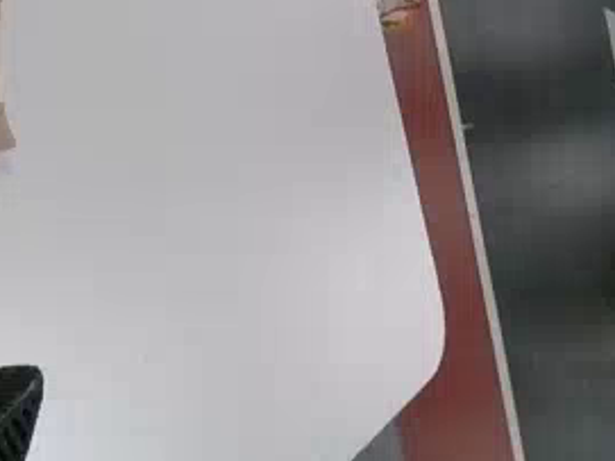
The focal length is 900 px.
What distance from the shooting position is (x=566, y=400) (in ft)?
12.497

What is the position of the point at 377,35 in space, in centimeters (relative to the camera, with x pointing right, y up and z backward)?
(4.2, 11.8, -52.8)

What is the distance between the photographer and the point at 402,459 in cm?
235.2

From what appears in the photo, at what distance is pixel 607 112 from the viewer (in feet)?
18.692

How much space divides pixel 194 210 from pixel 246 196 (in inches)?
1.48

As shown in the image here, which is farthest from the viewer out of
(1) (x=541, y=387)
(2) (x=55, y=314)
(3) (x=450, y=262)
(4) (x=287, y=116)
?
(1) (x=541, y=387)

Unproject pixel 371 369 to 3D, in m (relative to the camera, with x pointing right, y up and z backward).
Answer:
(0.033, -0.070, -0.466)

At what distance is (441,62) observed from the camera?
3.063 m

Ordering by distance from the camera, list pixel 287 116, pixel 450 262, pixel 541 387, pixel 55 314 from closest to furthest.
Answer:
pixel 55 314
pixel 287 116
pixel 450 262
pixel 541 387

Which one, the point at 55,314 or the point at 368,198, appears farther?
the point at 368,198

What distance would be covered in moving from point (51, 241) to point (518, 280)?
329.4cm

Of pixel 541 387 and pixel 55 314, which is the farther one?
pixel 541 387

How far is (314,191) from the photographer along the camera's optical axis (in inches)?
17.37

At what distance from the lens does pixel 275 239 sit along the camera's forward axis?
1.329 ft

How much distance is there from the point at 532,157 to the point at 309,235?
363.2 centimetres

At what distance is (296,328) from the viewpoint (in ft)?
1.346

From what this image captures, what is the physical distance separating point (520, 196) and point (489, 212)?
450 mm

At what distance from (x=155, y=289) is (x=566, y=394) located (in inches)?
147.17

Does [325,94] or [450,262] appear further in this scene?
[450,262]

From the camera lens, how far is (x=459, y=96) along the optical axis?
3200 mm

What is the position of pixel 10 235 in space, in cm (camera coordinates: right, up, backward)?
(-8.9, -0.1, -28.0)

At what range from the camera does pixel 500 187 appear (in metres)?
3.473
